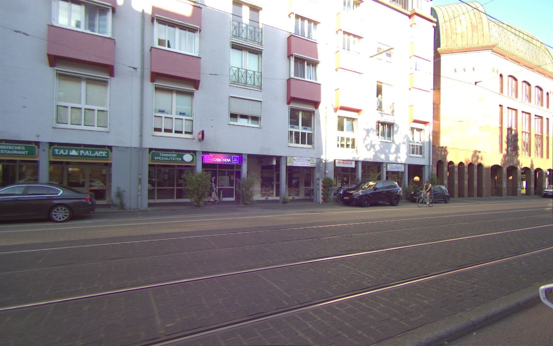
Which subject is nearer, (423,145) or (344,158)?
(344,158)

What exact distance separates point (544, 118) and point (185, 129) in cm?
4909

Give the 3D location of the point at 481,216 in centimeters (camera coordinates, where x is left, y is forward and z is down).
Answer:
(-823, 1150, 162)

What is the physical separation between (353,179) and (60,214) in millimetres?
21644

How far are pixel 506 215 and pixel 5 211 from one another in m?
19.4

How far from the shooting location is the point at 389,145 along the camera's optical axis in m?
24.1

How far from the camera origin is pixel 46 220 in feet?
35.8

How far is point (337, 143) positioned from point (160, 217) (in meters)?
14.1

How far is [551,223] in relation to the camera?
998 cm

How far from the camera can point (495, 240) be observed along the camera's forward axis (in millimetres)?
6890

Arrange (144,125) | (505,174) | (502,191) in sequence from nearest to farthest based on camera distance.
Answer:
(144,125) < (502,191) < (505,174)

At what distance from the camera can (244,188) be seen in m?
17.3

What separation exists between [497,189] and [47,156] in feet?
138

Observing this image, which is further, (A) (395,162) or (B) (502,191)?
(B) (502,191)

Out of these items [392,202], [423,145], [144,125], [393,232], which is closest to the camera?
[393,232]

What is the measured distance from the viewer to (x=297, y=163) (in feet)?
64.1

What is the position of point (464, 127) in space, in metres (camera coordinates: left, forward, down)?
(-21.08, 32.10, -5.18)

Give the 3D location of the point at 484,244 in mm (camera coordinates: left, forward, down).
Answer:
(-4753, 6531, 1522)

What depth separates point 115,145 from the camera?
14.0 meters

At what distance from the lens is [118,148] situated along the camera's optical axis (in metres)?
14.3

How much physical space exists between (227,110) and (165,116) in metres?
3.54

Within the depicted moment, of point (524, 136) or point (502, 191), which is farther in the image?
point (524, 136)

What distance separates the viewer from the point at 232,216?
1194 centimetres
